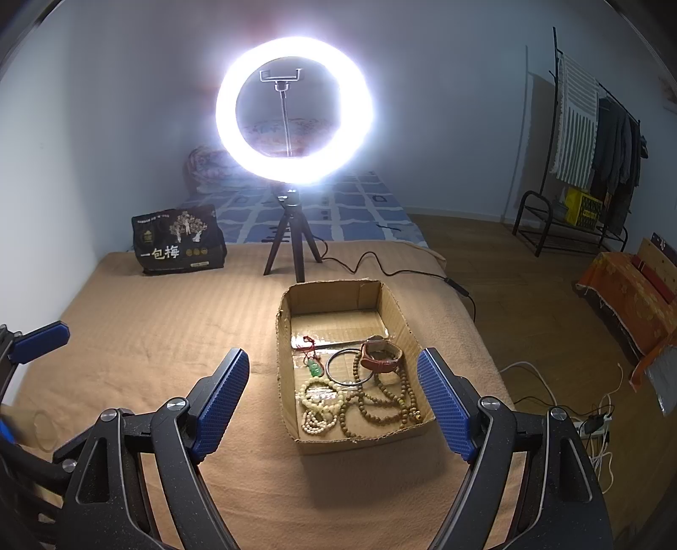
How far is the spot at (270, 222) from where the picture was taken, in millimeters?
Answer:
816
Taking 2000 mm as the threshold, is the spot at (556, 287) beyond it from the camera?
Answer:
no
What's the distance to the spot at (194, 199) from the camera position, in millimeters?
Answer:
1076
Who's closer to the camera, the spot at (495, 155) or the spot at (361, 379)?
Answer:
spot at (361, 379)
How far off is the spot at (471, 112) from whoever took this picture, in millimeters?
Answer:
1309
